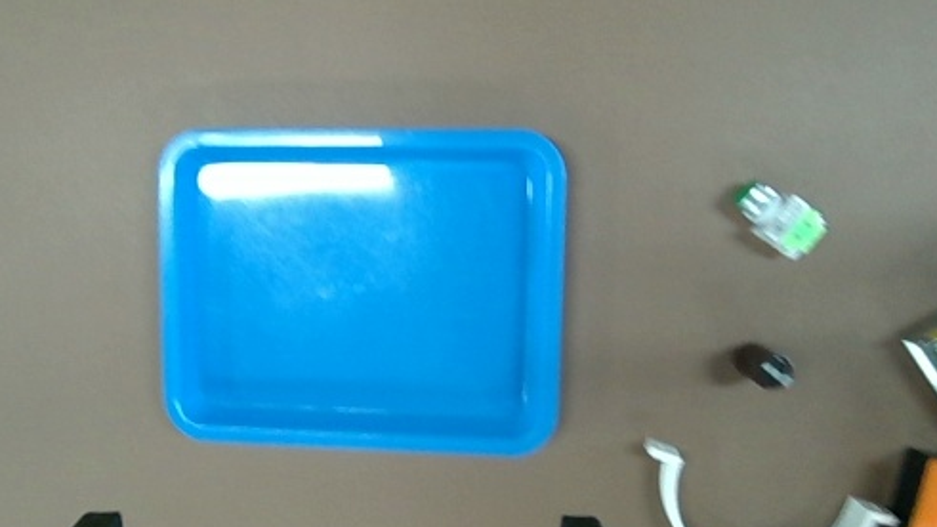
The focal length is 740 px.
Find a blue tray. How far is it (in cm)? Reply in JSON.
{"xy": [363, 281], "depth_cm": 63.0}
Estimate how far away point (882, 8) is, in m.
0.56
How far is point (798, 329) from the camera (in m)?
0.60
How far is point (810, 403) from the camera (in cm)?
60.1
